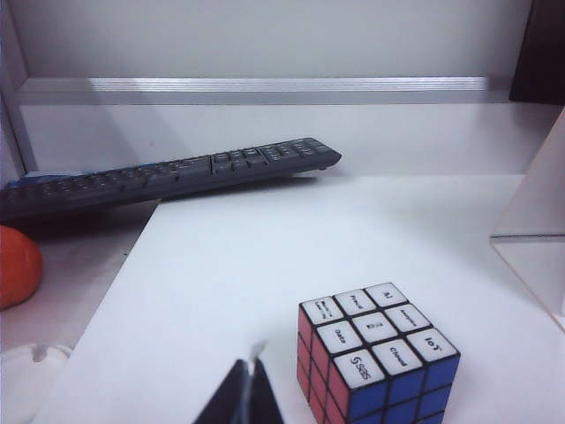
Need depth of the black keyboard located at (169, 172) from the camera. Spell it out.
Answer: forty-eight centimetres
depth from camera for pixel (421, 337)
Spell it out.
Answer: nineteen centimetres
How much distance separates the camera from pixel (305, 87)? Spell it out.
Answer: fifty-five centimetres
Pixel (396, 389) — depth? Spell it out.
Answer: eighteen centimetres
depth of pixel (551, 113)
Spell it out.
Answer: fifty-four centimetres
